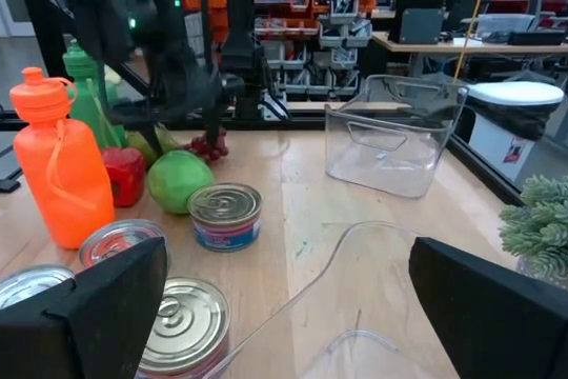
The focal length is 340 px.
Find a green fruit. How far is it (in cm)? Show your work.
Position in the image: (179, 175)
Opposite edges: (159, 202), (196, 157)
Size in pixels = √((196 - 159)² + (202 - 157)²) = 58 px
Actual size ≈ 7.3 cm
Depth = focal length · actual size / size in pixels = 340 · 7.3 / 58 = 42.8 cm
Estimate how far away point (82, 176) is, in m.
0.353
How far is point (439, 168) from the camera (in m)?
0.543
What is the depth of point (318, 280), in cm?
34.8
